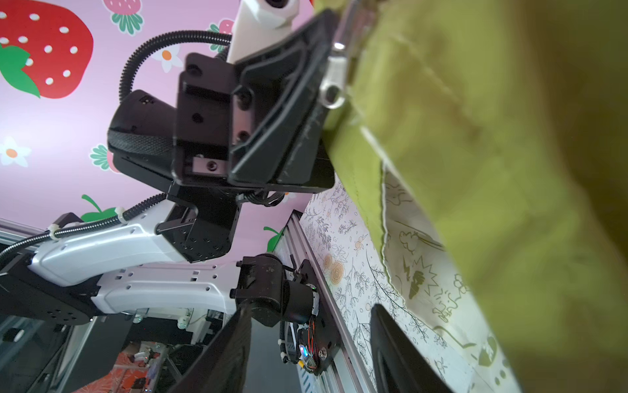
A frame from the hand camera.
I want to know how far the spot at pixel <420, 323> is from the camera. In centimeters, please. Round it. 25 centimeters
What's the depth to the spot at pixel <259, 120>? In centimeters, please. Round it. 11 centimeters
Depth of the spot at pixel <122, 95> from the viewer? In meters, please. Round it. 0.15 meters
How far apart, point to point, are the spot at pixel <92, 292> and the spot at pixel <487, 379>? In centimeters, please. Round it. 43 centimeters
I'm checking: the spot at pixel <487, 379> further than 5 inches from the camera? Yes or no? yes
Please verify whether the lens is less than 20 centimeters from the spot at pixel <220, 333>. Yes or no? yes
